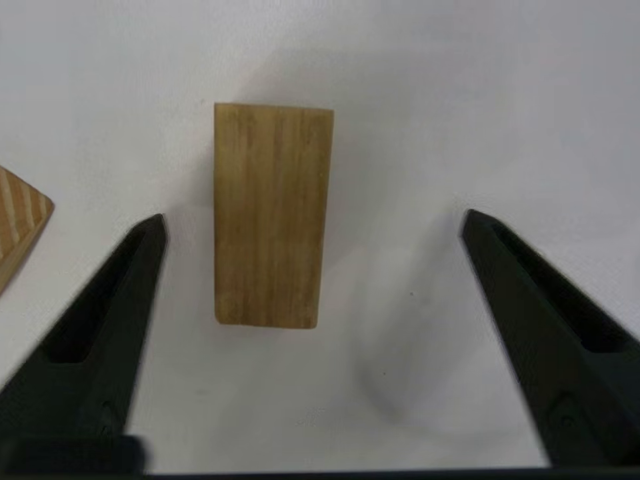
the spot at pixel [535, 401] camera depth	4 in
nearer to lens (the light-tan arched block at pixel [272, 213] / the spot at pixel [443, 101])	the light-tan arched block at pixel [272, 213]
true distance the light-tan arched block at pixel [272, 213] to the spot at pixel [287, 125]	1 in
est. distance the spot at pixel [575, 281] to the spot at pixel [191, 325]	5 in
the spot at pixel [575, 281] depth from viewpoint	6 in
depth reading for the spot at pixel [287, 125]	4 in
